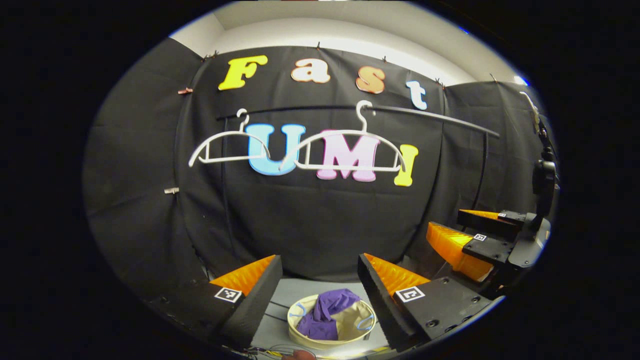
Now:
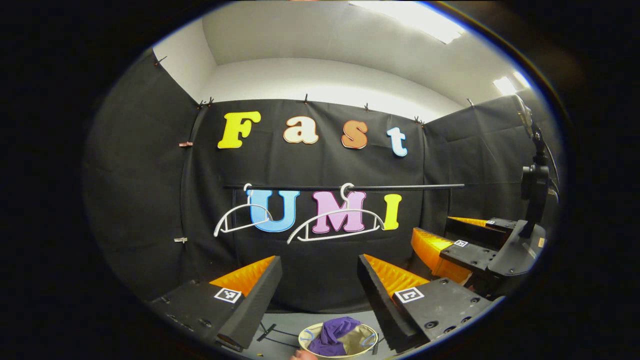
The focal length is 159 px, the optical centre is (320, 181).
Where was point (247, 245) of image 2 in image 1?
[242, 193]
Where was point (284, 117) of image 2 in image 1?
[293, 59]
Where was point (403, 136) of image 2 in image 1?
[423, 91]
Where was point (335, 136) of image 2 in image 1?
[349, 79]
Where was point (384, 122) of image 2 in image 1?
[403, 74]
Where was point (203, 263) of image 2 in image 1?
[195, 217]
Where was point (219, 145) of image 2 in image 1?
[220, 86]
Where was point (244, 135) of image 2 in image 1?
[248, 75]
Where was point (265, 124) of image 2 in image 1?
[272, 66]
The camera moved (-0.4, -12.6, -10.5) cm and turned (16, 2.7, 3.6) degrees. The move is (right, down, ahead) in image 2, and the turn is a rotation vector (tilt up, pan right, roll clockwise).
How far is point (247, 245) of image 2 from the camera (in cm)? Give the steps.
Match in image 1: (242, 193)
Lens distortion: too large to triangulate
Depth by eye ≈ 86.3 cm
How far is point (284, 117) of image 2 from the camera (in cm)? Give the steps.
Match in image 1: (293, 59)
Lens distortion: too large to triangulate
Depth by eye ≈ 100.4 cm
